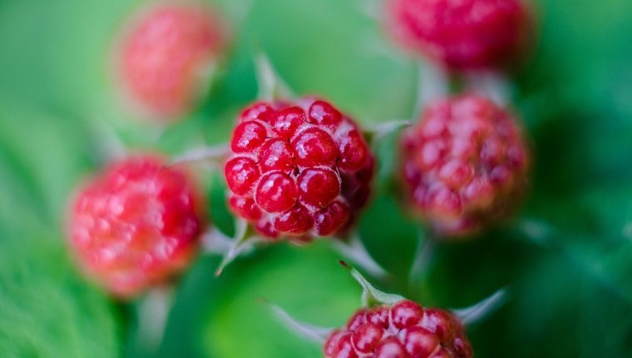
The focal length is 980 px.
Which is nearest the camera out of the point at (491, 46) and the ripe raspberry at (298, 170)? Use a full sentence.
From the camera's viewpoint, the closer of the point at (491, 46) and the ripe raspberry at (298, 170) is the ripe raspberry at (298, 170).
How far back from the lens is the point at (413, 149)? Roughly is fine. Use a full sentence.
In camera coordinates, the point at (413, 149) has a depth of 101 mm.
depth of the point at (508, 182)
Roughly is fine. Use a full sentence.
The estimated depth of the point at (508, 182) from the camera is 99 mm.
i need the depth for the point at (600, 152)
Roughly is fine. Use a full sentence.
The distance between the lens and the point at (600, 152) is 114 mm.
What is the true 3D distance from the ripe raspberry at (298, 170) to the point at (508, 182)? Roughly is fine. Use a full sentence.
In the real scene, the ripe raspberry at (298, 170) and the point at (508, 182) are separated by 24 mm, point to point.
Let me check the distance from the point at (413, 149) to the point at (600, 152). Roughly is fine. Use a full sentence.
From the point at (413, 149) to the point at (600, 152) it is 26 mm.
